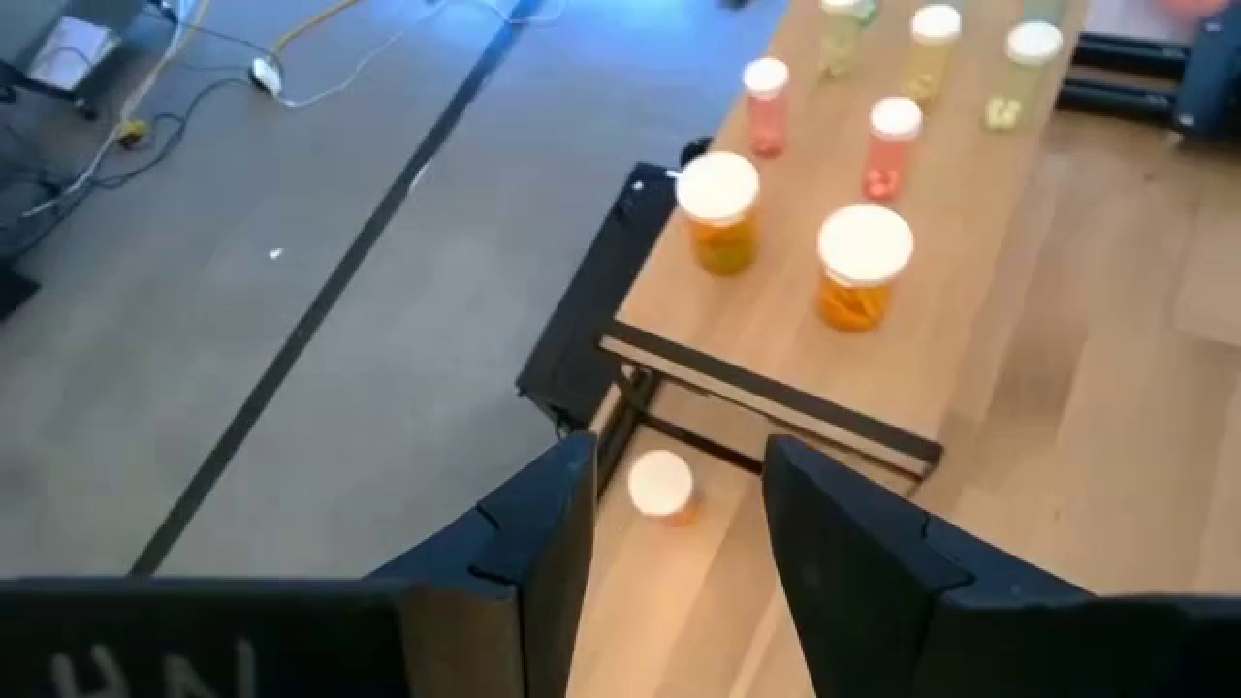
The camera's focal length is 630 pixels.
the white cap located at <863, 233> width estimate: 4.6 cm.
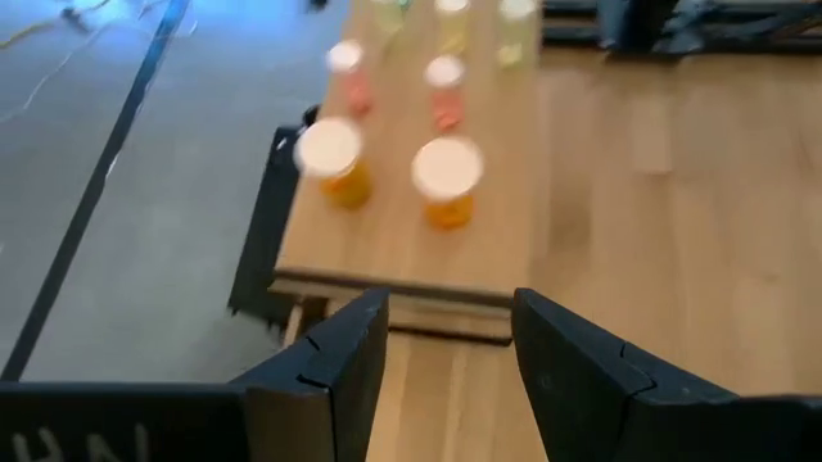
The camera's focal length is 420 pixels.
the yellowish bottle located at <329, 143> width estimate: 4.5 cm.
